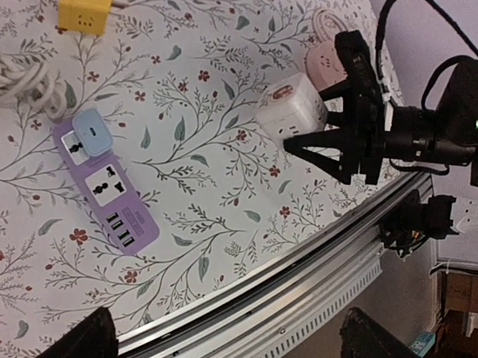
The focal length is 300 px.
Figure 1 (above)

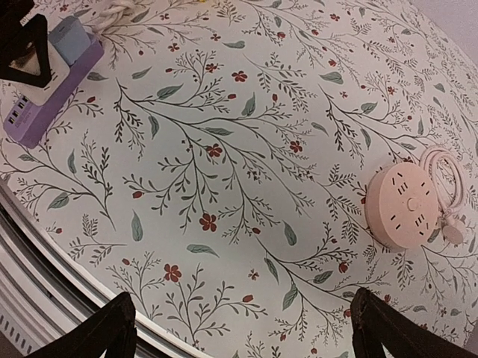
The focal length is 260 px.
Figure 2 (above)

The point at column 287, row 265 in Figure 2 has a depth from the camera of 248 mm.
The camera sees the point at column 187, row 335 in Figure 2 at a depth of 223 mm.
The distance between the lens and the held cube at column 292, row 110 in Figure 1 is 267 mm.
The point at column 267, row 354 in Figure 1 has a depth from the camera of 414 mm.
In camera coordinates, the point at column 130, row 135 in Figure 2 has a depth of 257 mm.
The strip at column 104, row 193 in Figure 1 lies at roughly 282 mm from the camera.
